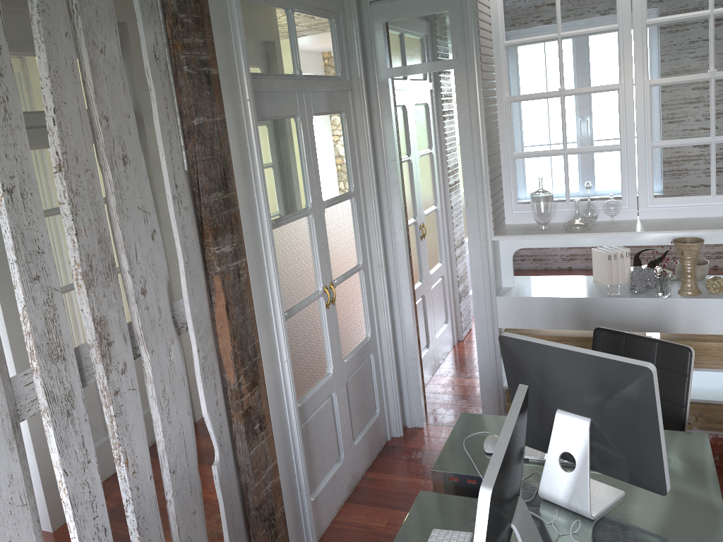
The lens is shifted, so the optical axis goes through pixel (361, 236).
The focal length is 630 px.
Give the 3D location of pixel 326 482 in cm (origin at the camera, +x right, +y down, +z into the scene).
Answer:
(-17, 120, 305)

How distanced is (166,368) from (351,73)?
2007 millimetres

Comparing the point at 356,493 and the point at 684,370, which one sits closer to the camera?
the point at 684,370

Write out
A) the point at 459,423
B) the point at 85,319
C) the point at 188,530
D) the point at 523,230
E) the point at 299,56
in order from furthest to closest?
the point at 523,230 → the point at 299,56 → the point at 459,423 → the point at 188,530 → the point at 85,319

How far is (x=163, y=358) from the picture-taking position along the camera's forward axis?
2.03 m

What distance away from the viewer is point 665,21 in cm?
323

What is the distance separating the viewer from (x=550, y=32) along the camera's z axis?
11.4ft

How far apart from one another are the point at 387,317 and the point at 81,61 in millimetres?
2342

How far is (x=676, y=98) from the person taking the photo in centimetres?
329

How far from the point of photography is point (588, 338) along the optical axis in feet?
11.2

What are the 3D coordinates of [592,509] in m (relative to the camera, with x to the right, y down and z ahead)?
(0.67, 0.80, 1.81)

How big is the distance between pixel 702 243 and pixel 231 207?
2330 millimetres

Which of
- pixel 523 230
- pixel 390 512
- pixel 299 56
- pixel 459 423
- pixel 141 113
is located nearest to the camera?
pixel 459 423

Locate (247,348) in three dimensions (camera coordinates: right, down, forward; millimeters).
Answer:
(-435, 431, 2388)

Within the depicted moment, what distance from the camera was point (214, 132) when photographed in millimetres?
2237

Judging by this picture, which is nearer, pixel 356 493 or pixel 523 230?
pixel 356 493

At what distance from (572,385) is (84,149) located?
154 centimetres

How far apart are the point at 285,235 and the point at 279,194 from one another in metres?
0.19

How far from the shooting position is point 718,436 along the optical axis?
135 inches

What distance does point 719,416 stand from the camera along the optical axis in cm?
320

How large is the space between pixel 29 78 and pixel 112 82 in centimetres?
290

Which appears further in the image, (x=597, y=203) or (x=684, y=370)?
(x=597, y=203)

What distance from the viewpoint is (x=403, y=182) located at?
384 centimetres
